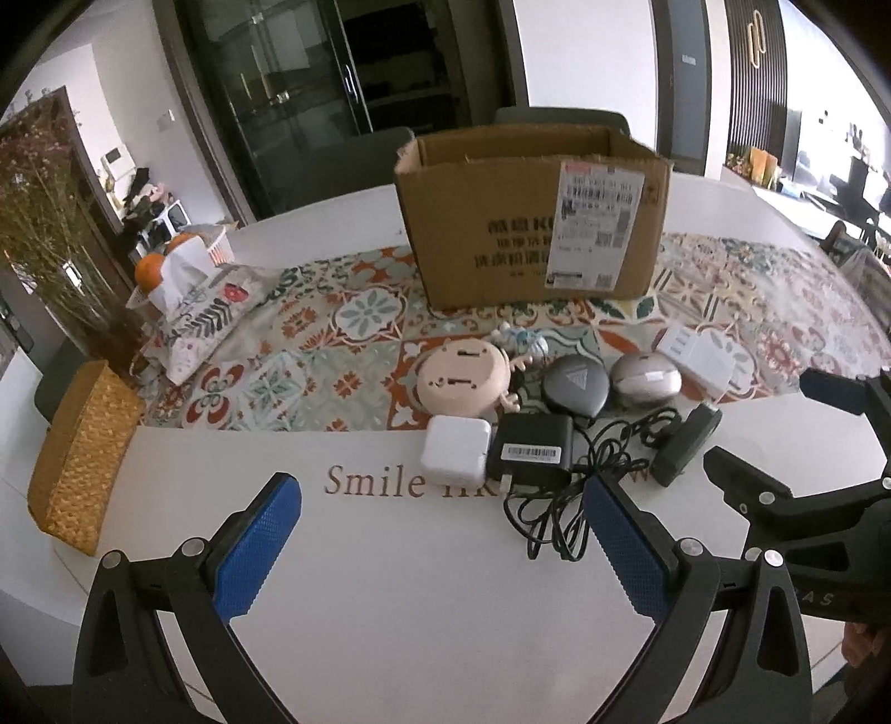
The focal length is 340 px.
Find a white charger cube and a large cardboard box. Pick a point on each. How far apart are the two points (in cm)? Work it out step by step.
White charger cube: pixel (456, 446), depth ~ 22.4 cm
Large cardboard box: pixel (478, 192), depth ~ 24.3 cm
Offset across the image ~ 19.4 cm
Depth offset = 24.3 - 22.4 = 1.9 cm
Straight-line distance = sqrt(offset across the image**2 + depth offset**2) = sqrt(19.4**2 + 1.9**2) = 19.5 cm
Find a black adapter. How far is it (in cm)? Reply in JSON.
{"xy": [530, 448], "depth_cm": 21.0}
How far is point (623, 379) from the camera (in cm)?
23.3
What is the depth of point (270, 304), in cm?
43.8
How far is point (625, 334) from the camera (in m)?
0.291
